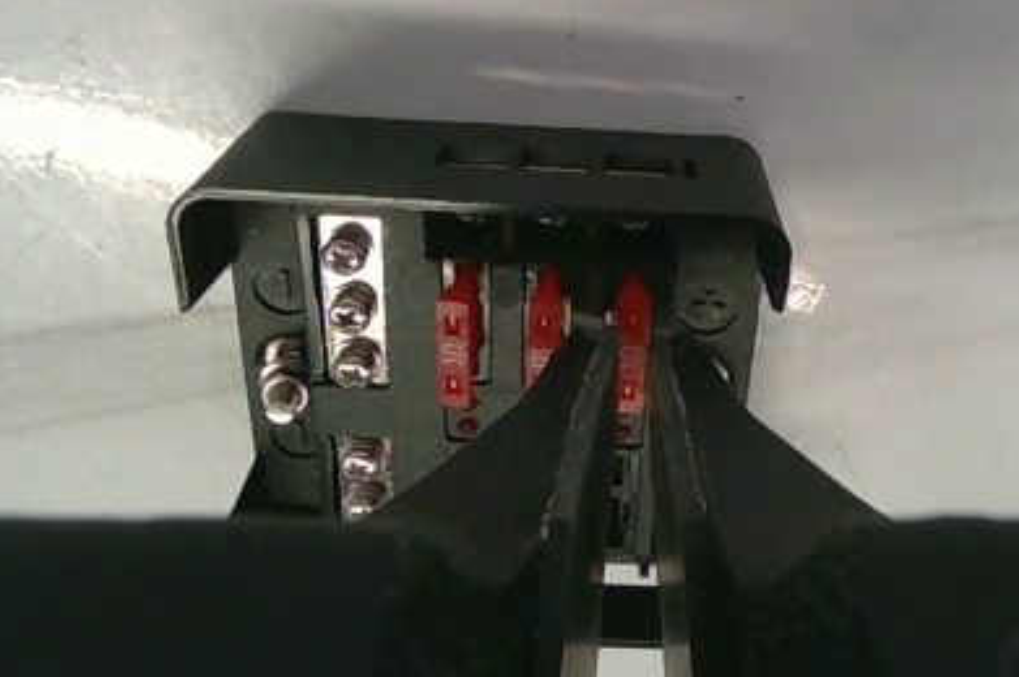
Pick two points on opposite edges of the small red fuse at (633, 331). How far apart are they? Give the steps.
True size ≈ 2.3 cm
Opposite edges: (633, 274), (633, 415)
Size in pixels = 415 - 274 = 141 px
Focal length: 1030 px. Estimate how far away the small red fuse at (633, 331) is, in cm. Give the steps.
Distance = focal length * true size / size in pixels = 1030 * 2.3 / 141 = 16.8 cm
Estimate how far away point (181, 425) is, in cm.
19.7
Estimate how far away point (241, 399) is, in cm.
19.4
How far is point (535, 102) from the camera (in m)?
0.169
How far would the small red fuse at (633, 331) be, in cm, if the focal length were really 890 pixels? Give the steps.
Distance = focal length * true size / size in pixels = 890 * 2.3 / 141 = 14.5 cm
